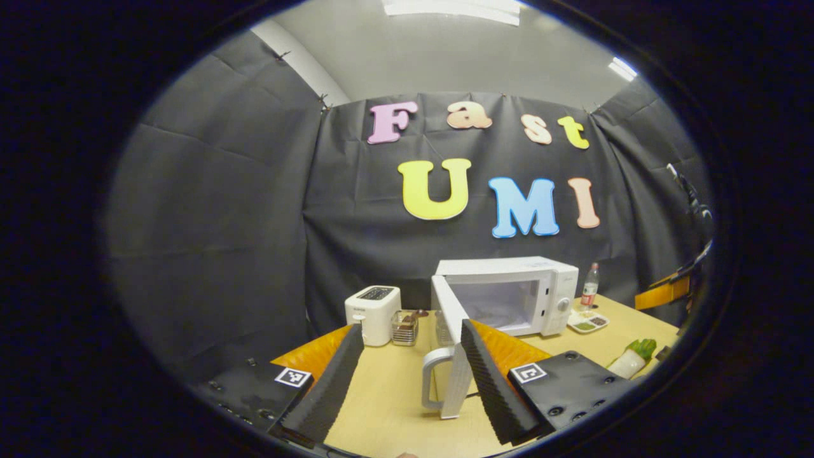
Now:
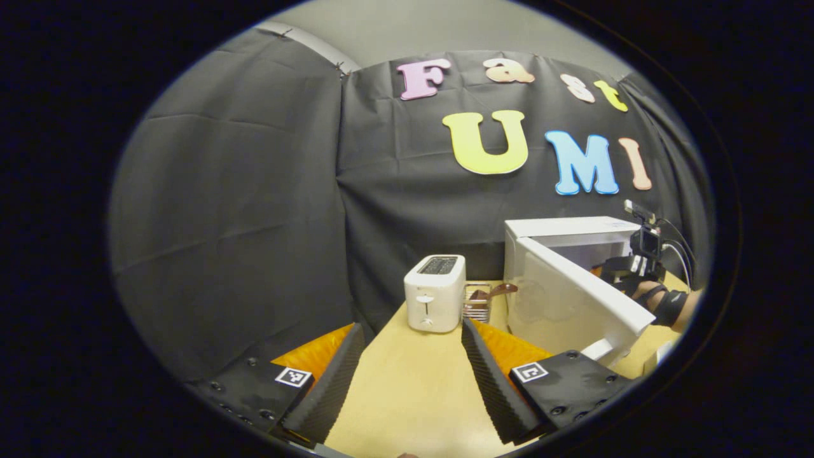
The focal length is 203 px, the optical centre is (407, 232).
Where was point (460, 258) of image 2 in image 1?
[396, 289]
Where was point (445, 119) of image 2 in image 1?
[400, 167]
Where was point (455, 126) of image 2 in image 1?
[408, 174]
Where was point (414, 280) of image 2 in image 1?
[353, 302]
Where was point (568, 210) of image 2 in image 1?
[503, 251]
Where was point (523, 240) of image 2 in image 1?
[436, 277]
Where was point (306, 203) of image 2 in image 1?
[275, 232]
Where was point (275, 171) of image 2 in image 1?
[253, 201]
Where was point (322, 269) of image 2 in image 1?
[283, 289]
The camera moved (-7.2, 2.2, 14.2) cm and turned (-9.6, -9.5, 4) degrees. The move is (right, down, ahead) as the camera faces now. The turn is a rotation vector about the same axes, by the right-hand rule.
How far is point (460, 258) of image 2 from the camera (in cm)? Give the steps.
Match in image 1: (396, 289)
Lens distortion: too large to triangulate
Estimated depth ≈ 58.9 cm
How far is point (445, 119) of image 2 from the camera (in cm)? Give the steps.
Match in image 1: (400, 167)
Lens distortion: too large to triangulate
Estimated depth ≈ 72.9 cm
